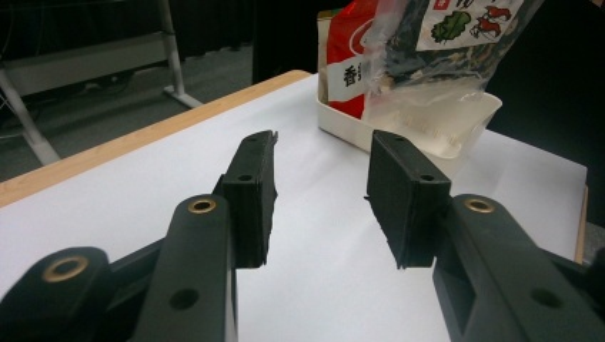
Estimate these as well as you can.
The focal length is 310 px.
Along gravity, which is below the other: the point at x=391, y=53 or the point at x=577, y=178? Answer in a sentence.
It's the point at x=577, y=178.
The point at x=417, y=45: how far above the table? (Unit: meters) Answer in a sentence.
Its height is 0.181 meters.
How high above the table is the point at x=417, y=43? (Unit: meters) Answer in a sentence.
It's 0.183 meters up.
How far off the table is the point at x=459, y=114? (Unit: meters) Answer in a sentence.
It's 0.057 meters up.
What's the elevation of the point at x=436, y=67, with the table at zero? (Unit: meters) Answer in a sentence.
It's 0.159 meters up.
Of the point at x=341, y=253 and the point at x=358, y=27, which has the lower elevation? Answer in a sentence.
The point at x=341, y=253 is lower.
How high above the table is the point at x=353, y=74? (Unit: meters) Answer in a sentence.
Its height is 0.102 meters.
